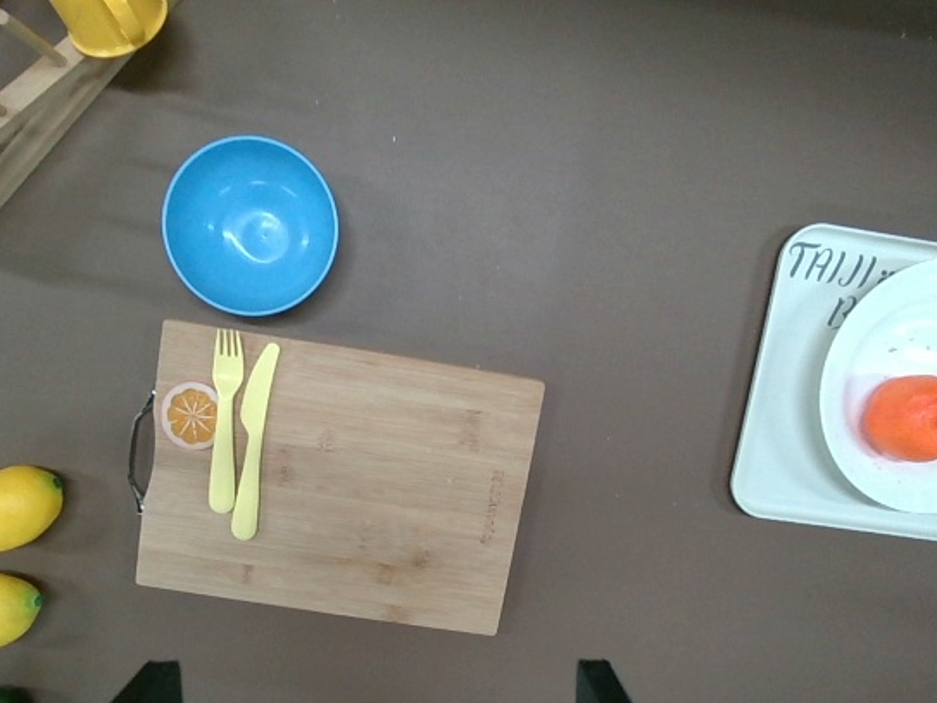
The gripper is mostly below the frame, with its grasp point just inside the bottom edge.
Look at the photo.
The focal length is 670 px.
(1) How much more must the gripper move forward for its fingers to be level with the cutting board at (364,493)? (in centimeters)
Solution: 42.7
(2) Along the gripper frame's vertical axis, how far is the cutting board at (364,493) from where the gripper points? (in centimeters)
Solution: 3.8 down
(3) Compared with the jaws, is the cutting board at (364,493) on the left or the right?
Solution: left
